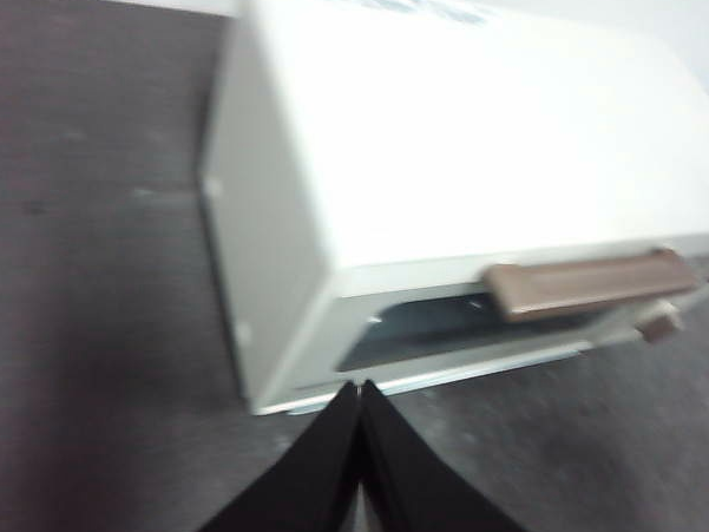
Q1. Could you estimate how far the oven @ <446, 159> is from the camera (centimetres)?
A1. 26.3 centimetres

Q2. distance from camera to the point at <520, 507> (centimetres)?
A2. 39.7 centimetres

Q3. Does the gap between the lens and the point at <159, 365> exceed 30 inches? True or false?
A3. False

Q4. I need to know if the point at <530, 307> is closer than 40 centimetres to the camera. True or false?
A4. True

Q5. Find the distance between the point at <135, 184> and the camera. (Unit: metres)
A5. 0.453 metres

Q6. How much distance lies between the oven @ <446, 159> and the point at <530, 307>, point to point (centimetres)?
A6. 8.1 centimetres

